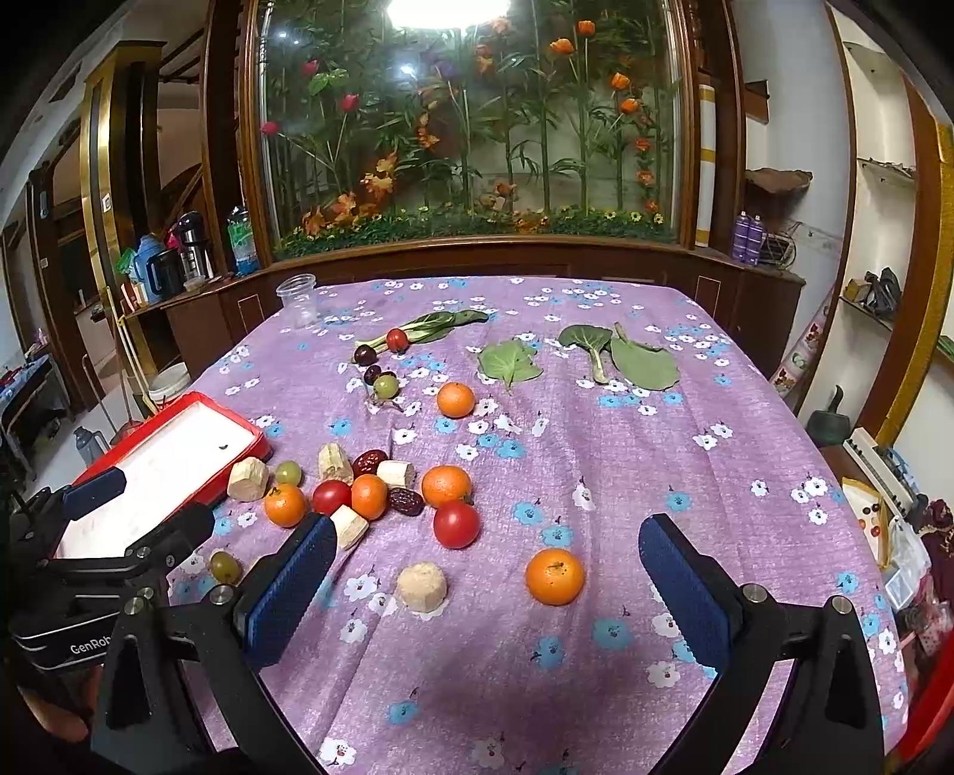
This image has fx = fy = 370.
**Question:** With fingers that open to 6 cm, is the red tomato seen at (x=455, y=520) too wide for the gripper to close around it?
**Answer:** no

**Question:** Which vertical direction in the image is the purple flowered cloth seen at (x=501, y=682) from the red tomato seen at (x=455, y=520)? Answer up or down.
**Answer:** down

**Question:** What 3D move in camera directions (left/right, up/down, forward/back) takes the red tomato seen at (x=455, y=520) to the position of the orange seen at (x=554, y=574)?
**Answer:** 6.0 cm to the right, then 2.2 cm down, then 3.8 cm back

